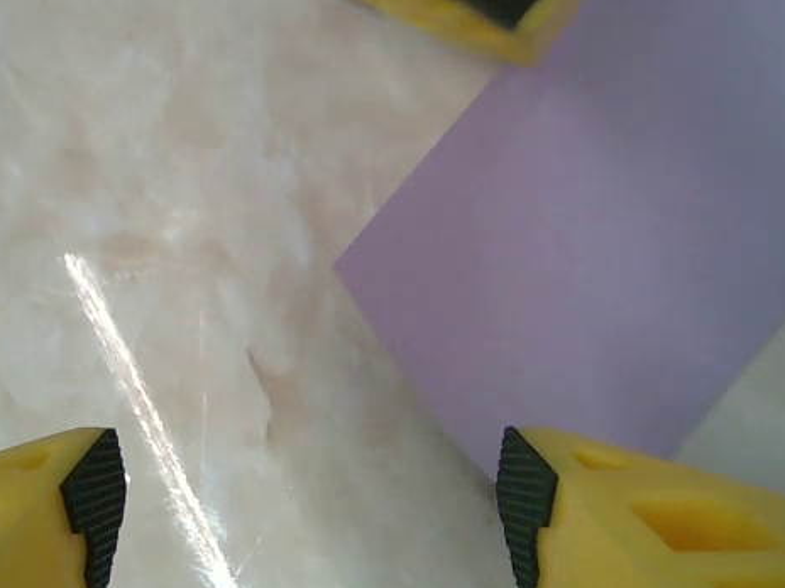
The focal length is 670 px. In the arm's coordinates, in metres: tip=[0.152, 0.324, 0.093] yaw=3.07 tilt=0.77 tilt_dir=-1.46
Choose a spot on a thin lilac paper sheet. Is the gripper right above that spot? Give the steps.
Thin lilac paper sheet: pixel (625, 215)
Where the gripper would land: (365, 440)
Offset right in the image ~ 0.071 m
Offset up in the image ~ 0.056 m
Image right, in the arm's axes = (cos(yaw), sin(yaw)) = (cos(3.07), sin(3.07)) = (-0.997, 0.072)
Image up, in the arm's axes = (-sin(yaw), cos(yaw)) = (-0.072, -0.997)
Move = offset right * image right + offset up * image up = 0.071 * (-0.997, 0.072) + 0.056 * (-0.072, -0.997) = (-0.075, -0.051) m
New position = tip + move = (0.152, 0.324) + (-0.075, -0.051) = (0.077, 0.273) m
Distance to move = sqrt((-0.075)**2 + (-0.051)**2) = 0.091 m
Lined up (within 0.02 m)? 0.091 >= 0.02, so no
